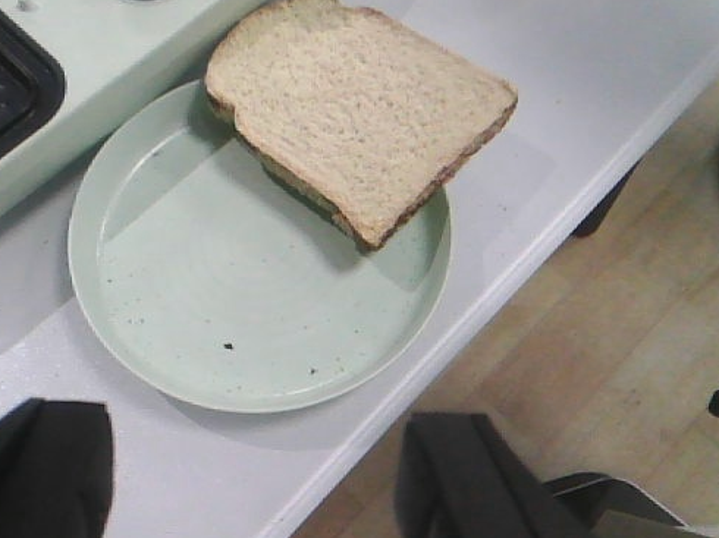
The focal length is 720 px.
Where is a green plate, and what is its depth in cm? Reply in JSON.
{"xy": [225, 293], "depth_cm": 35.0}
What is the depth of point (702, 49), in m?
0.397
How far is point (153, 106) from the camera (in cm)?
37.4
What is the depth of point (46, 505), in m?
0.088
